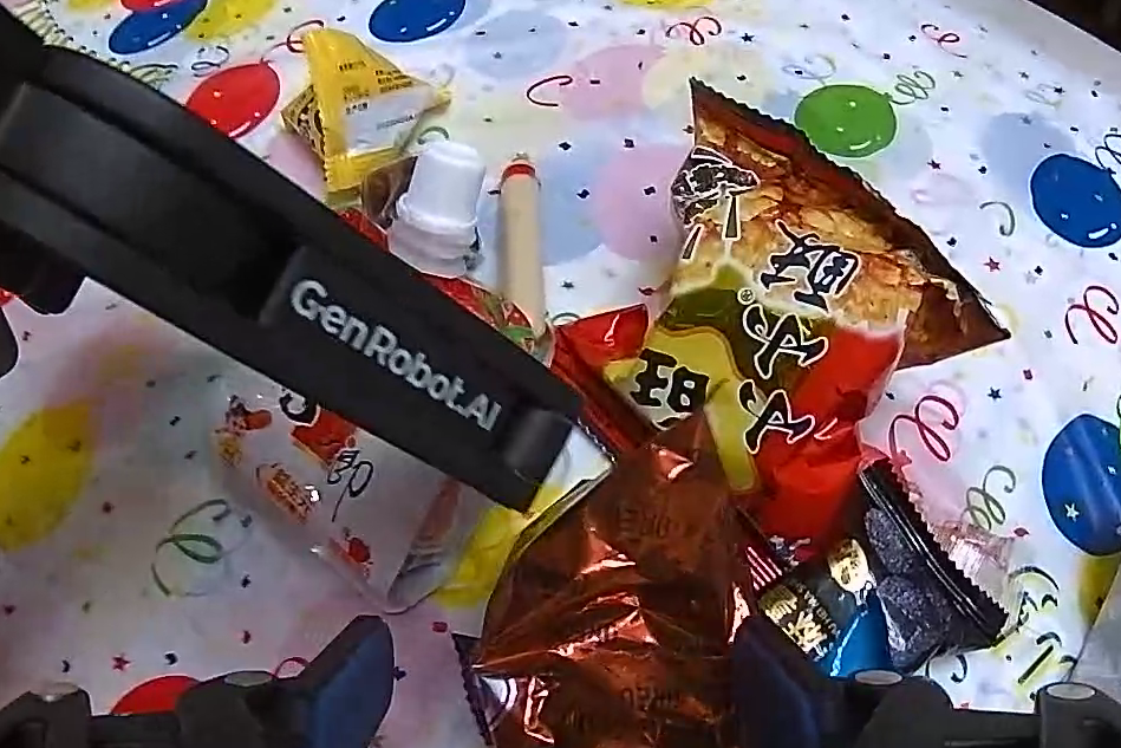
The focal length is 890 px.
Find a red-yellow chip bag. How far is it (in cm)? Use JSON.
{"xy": [805, 288], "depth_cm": 19.3}
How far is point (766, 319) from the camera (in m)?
0.196
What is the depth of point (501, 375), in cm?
11.9
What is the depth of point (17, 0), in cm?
36.6
